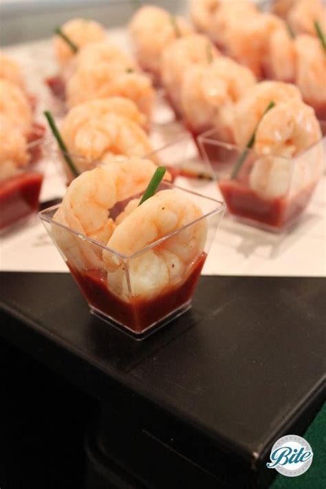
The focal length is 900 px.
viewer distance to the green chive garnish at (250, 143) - 349 mm
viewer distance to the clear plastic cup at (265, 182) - 345 mm
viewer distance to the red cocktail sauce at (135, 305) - 286 mm
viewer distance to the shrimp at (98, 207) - 280 mm
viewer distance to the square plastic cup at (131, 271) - 276 mm
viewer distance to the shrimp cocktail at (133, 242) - 273 mm
